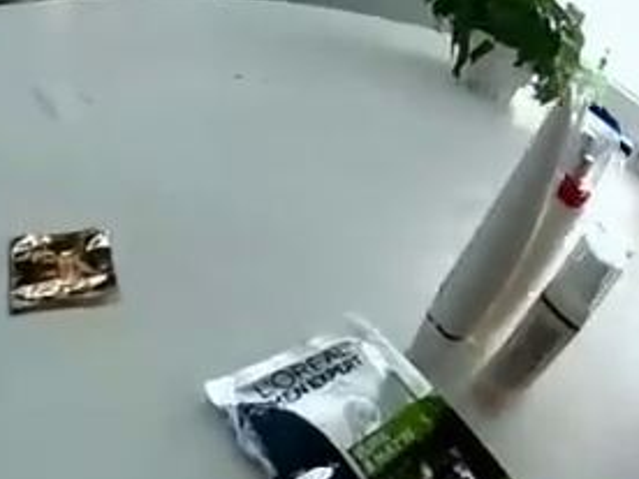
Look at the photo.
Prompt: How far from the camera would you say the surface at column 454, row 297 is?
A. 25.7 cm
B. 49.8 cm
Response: A. 25.7 cm

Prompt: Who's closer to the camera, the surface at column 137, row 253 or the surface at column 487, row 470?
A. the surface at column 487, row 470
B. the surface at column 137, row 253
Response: A. the surface at column 487, row 470

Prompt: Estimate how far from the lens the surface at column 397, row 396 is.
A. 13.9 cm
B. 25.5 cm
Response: B. 25.5 cm

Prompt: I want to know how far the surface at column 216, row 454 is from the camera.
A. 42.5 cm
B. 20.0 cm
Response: B. 20.0 cm

